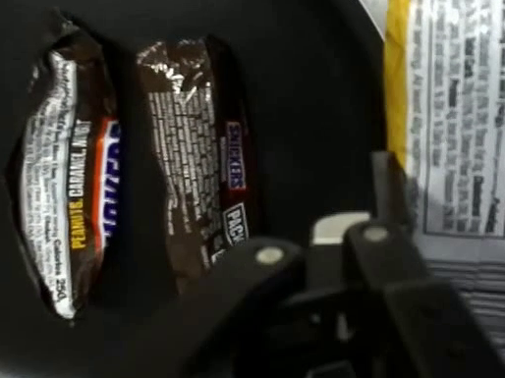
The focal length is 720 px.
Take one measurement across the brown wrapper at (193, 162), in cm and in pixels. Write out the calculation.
Actual span ~ 3.8 cm
Edges: (161, 168), (253, 153)
Span in the image = sqrt((253 - 161)**2 + (168 - 153)**2) = 93 px
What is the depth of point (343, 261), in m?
0.12
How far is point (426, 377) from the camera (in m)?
0.08
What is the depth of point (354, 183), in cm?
30.4
